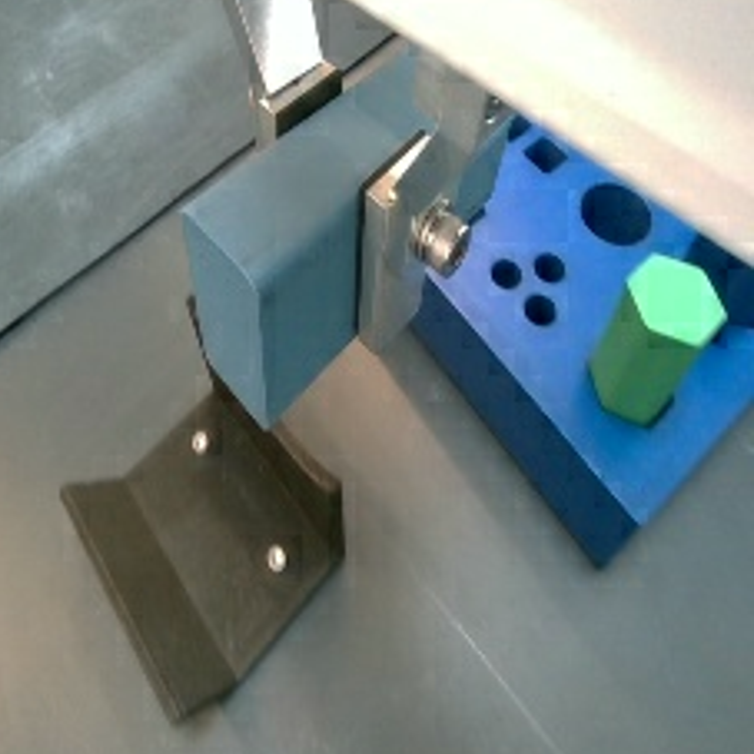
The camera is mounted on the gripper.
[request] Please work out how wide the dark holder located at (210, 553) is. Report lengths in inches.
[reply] 4.5
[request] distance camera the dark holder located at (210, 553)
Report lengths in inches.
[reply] 11.6
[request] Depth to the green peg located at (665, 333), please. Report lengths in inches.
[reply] 8.9
